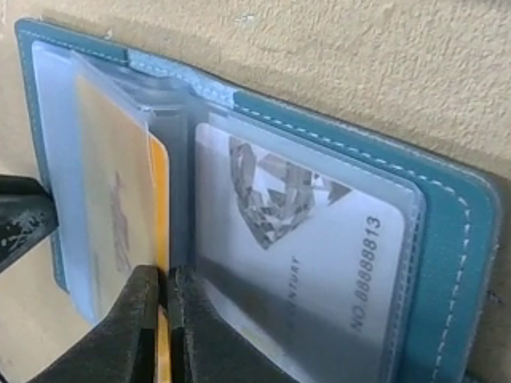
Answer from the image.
| tool tip to the pale grey-white card near <305, 238> | 40mm |
